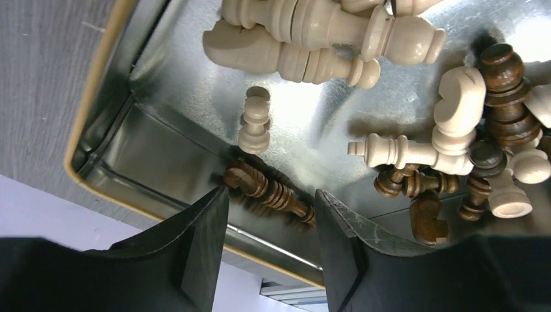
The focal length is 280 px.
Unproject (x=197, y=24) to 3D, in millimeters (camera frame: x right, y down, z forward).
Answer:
(-31, -52, 111)

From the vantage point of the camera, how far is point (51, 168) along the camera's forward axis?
9.48 inches

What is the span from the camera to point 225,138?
6.42 inches

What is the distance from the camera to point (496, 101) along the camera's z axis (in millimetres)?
101

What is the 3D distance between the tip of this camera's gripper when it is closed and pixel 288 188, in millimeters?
37

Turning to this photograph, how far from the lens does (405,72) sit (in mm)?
113

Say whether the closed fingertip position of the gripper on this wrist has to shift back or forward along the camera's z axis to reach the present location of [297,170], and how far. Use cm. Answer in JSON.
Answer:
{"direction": "forward", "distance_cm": 2.9}

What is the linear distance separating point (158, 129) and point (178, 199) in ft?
0.136

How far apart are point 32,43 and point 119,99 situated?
52 millimetres

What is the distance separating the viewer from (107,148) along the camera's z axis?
0.128 m

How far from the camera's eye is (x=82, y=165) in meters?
0.117

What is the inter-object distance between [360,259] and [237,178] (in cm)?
10.7

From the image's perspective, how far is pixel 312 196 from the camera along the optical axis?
0.200m

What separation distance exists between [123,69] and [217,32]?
0.195 feet

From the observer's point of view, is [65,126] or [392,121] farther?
[65,126]

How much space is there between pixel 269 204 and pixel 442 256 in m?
0.141

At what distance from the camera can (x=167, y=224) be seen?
0.091 m

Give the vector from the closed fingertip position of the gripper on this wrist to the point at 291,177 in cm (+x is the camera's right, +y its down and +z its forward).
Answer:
(1.4, -0.5, 3.6)

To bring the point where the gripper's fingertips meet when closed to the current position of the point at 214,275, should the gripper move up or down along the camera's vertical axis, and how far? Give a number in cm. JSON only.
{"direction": "down", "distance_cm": 3.1}

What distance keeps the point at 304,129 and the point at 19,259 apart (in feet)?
0.416

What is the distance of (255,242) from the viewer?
170 millimetres

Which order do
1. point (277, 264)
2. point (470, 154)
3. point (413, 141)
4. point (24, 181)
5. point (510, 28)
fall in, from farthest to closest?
point (24, 181) → point (277, 264) → point (413, 141) → point (470, 154) → point (510, 28)

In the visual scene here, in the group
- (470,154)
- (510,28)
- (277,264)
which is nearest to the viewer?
(510,28)

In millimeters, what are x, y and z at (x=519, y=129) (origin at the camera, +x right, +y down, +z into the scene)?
(94, -10, 107)

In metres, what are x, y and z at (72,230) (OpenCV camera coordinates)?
(-0.255, 0.092, 0.349)

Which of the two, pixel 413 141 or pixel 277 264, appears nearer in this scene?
pixel 413 141
